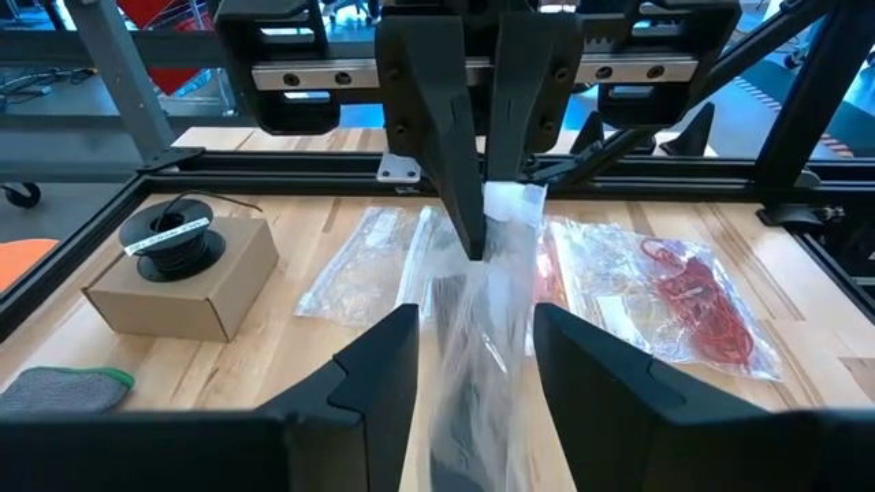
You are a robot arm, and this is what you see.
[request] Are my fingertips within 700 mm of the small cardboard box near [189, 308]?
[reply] yep
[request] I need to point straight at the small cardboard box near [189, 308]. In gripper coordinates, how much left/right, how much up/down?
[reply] left by 204 mm, then down by 102 mm
